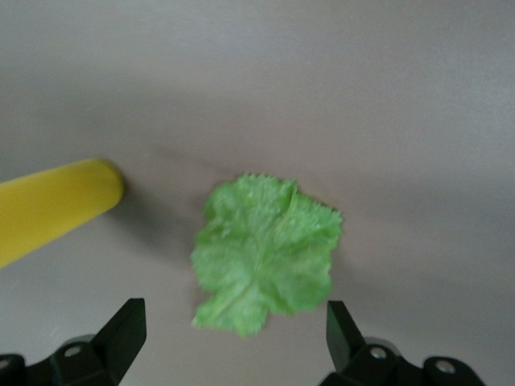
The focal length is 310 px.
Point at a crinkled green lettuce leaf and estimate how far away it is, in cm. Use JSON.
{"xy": [267, 240], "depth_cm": 25.1}
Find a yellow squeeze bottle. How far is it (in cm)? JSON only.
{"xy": [43, 204], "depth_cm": 19.9}
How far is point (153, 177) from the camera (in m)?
0.263
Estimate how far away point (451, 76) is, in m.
0.197
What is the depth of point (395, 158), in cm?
21.8
